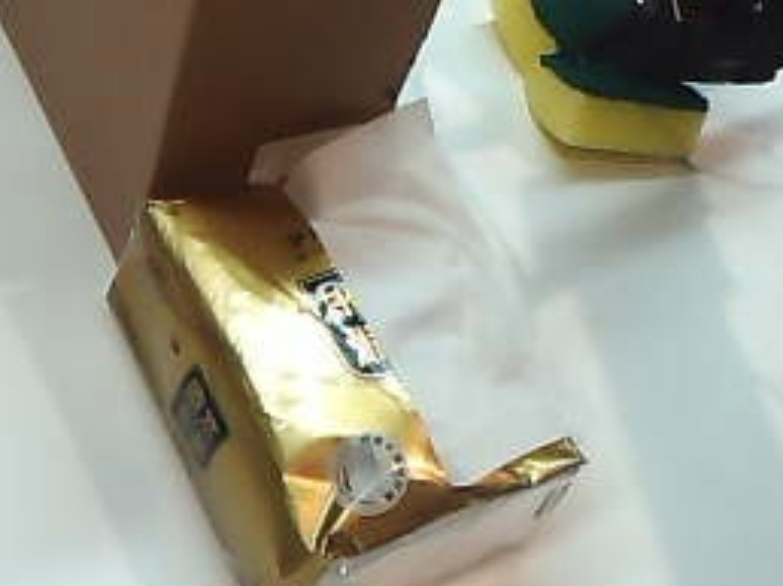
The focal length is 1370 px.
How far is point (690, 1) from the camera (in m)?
0.579
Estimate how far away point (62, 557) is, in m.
0.416
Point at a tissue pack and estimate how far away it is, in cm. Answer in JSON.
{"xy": [335, 508], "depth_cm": 39.3}
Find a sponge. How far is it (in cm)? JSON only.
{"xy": [587, 101], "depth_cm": 59.0}
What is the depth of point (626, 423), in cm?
52.4
